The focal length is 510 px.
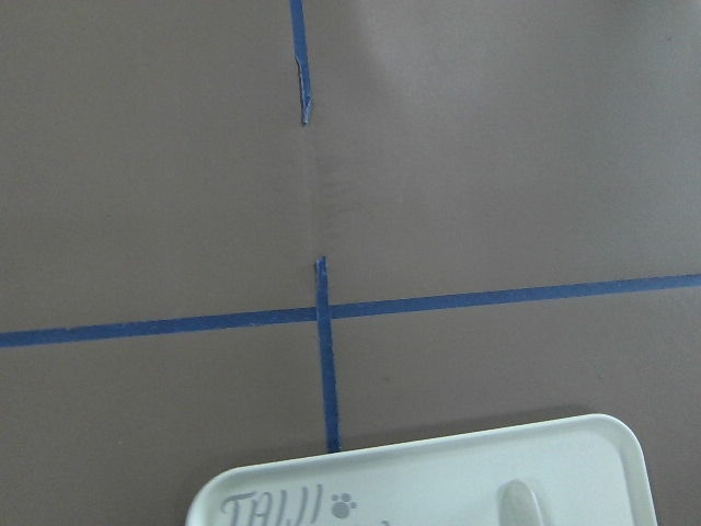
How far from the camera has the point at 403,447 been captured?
0.339 meters

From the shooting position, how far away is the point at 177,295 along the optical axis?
1.129 feet

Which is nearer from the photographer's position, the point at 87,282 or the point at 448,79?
the point at 87,282

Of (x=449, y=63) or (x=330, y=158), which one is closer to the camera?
(x=330, y=158)

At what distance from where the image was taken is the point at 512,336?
0.376 meters

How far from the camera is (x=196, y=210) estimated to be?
35.9 cm

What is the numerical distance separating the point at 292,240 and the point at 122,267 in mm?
116

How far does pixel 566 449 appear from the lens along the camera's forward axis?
14.22 inches

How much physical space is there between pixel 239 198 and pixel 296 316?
3.69 inches

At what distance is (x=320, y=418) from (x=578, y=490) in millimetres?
189

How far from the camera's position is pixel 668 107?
1.459 ft

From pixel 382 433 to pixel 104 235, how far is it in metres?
0.231

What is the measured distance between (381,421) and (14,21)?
0.390m

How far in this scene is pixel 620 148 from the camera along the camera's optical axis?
16.81 inches

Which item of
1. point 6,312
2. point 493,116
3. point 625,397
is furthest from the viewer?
point 493,116

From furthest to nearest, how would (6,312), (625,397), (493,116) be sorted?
(493,116)
(625,397)
(6,312)

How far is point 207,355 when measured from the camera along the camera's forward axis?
0.339 meters

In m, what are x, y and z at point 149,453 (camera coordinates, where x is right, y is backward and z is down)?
(-0.127, -0.320, 0.118)

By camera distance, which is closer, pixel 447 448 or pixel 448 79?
pixel 447 448

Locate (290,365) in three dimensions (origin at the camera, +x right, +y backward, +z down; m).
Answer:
(-0.041, -0.346, 0.067)

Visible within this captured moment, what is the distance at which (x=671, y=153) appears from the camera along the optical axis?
1.425 feet

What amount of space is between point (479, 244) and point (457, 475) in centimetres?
16.5

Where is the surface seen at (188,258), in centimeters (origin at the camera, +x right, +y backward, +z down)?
(-11.2, -35.1, -0.5)
